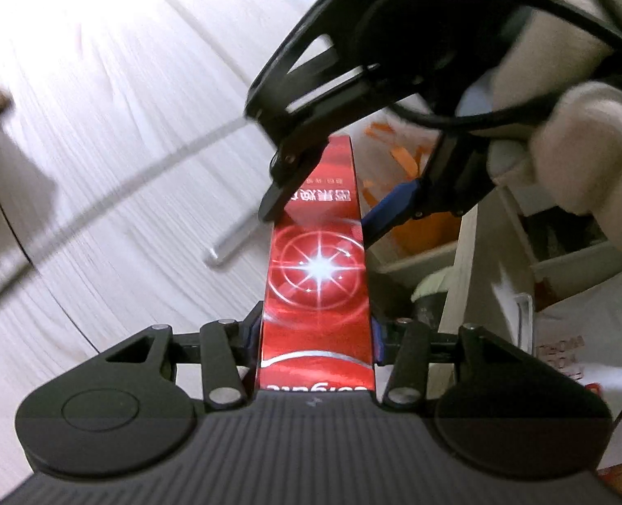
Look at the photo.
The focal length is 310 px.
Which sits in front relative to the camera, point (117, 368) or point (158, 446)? point (158, 446)
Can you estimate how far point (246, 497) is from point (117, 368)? 5.2 cm
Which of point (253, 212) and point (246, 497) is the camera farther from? point (253, 212)
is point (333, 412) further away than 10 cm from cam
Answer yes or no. no
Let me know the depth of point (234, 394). 6.6 cm
